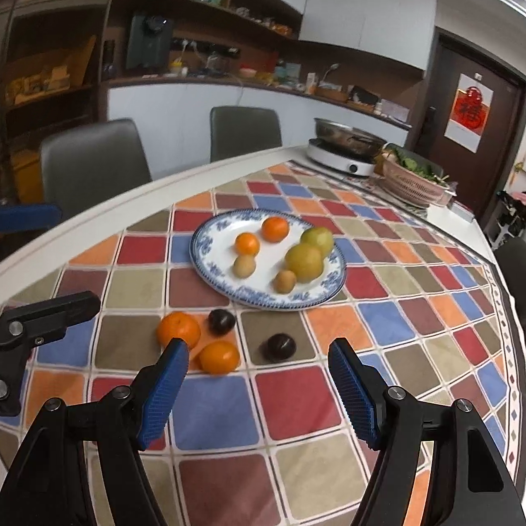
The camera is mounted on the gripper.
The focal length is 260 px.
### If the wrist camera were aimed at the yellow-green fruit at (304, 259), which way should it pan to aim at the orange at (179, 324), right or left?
Left

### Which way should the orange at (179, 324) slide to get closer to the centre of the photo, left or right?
Right

